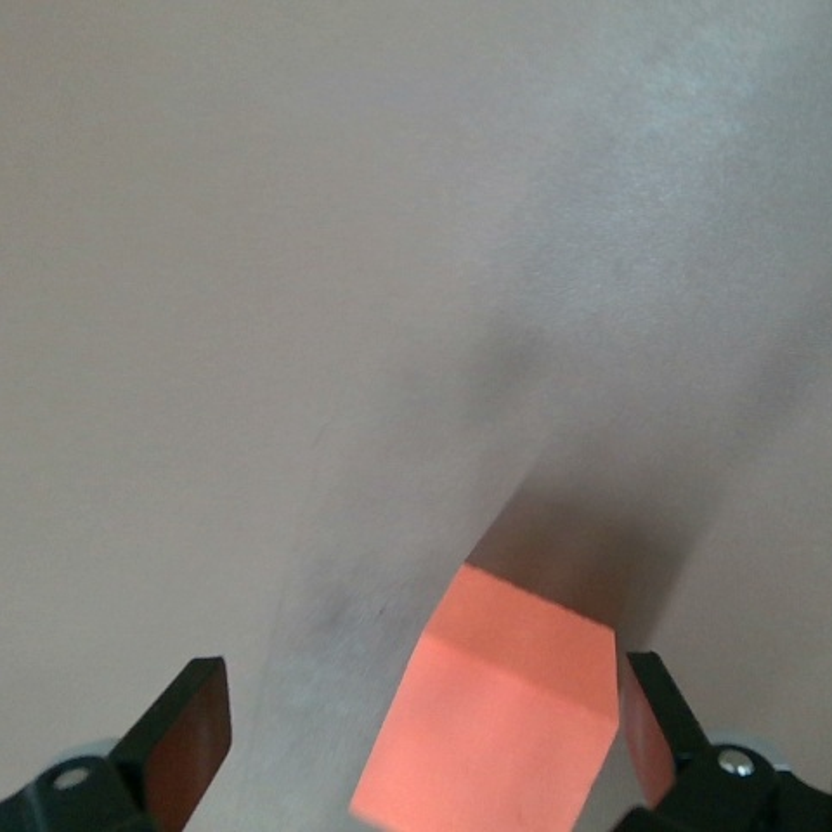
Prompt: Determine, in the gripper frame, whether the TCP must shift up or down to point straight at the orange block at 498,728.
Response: down

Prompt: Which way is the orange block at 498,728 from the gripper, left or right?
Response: right

